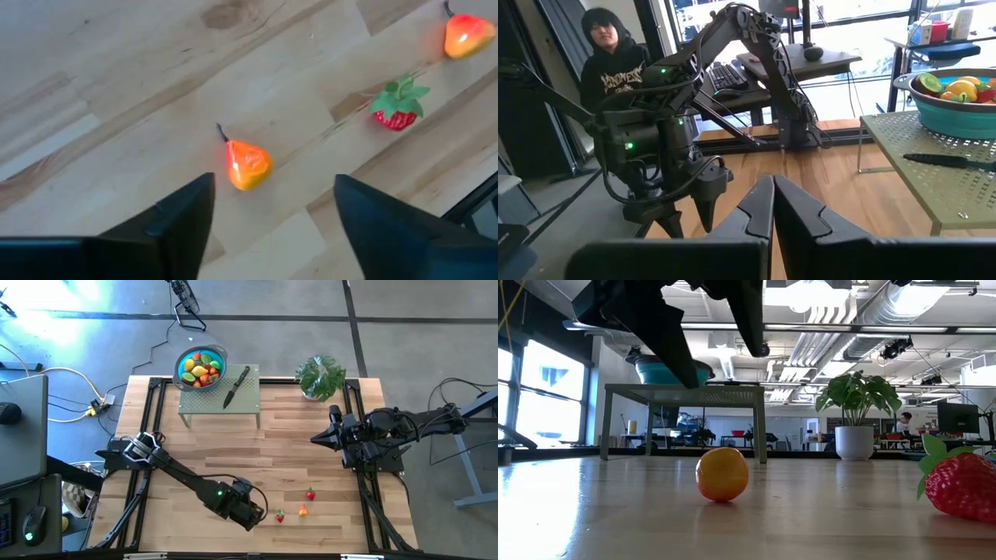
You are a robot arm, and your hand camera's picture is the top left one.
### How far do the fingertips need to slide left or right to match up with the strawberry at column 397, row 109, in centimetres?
10.0 cm right.

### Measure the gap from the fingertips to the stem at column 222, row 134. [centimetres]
8.5 cm.

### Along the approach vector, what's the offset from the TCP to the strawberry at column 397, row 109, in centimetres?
9.0 cm.

